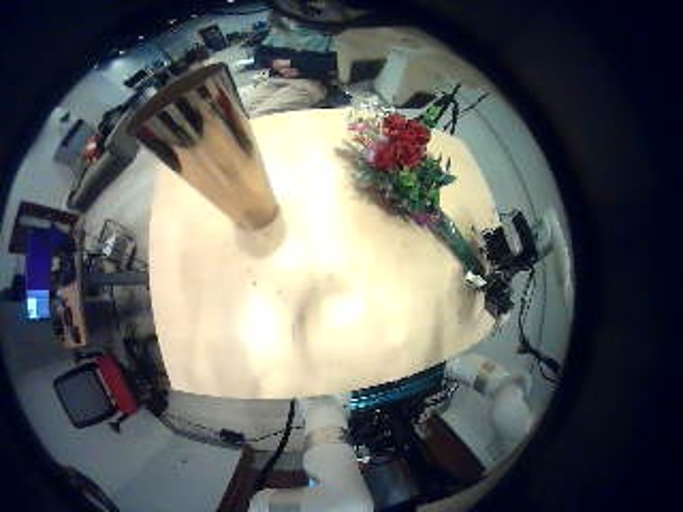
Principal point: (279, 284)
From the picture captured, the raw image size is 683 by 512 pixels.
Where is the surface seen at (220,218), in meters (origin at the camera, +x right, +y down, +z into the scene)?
(-0.140, -0.150, 0.335)

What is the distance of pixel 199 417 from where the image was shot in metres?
1.094

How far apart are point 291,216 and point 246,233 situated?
0.101m

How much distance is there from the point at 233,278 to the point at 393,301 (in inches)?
13.48

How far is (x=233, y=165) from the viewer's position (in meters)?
0.137

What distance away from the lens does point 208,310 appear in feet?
1.103

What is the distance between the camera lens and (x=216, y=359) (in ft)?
1.096

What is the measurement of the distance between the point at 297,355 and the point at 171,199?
1.683 ft

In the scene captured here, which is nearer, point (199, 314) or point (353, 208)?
point (353, 208)

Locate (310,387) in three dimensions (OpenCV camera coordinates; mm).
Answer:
(62, 227, 310)

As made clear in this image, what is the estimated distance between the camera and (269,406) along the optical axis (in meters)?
1.034

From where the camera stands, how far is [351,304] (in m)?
0.303

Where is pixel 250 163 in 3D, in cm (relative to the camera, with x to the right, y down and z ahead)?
(-3.6, -13.9, 15.4)

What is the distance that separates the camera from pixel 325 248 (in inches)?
12.16

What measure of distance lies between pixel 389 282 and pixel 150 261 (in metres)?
0.592

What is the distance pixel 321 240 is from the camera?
1.016 ft

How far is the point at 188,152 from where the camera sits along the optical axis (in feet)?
0.316

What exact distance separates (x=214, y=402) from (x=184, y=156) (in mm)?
1552

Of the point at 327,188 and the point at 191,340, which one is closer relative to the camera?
the point at 327,188

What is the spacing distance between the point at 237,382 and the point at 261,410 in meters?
1.047
